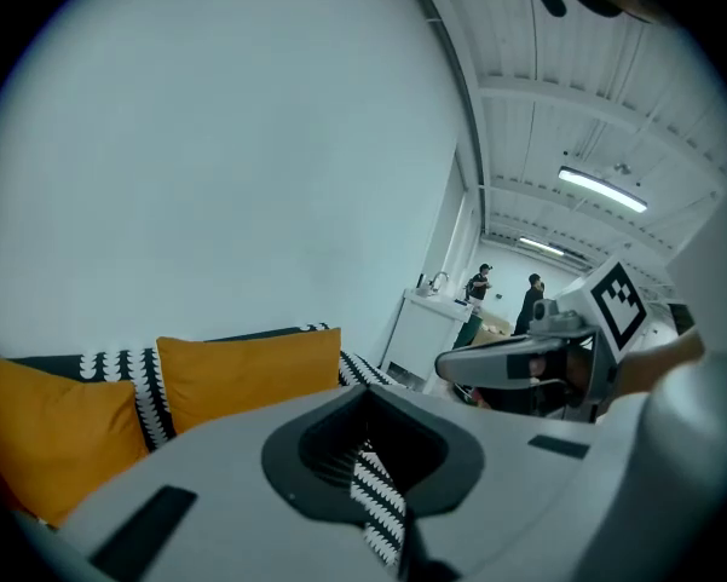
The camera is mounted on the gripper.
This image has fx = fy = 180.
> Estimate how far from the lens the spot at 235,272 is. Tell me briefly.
Depth: 455 millimeters.
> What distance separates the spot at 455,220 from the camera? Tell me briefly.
2701 millimeters.
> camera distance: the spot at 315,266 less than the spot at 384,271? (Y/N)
Y
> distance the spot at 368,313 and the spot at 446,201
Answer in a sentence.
That's roughly 1929 millimeters.
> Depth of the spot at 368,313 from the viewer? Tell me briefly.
Maybe 1100 millimeters.
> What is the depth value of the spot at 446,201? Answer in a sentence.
It's roughly 2089 millimeters from the lens.
